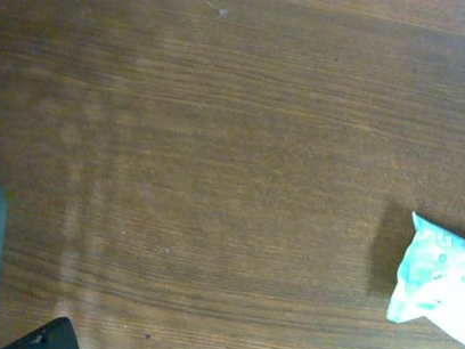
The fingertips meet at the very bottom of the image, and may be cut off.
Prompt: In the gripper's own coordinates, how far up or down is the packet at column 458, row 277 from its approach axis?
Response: You'd move 89 millimetres down.

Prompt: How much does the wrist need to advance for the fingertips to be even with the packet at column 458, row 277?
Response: About 143 millimetres.

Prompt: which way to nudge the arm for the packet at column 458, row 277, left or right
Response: Should be right.

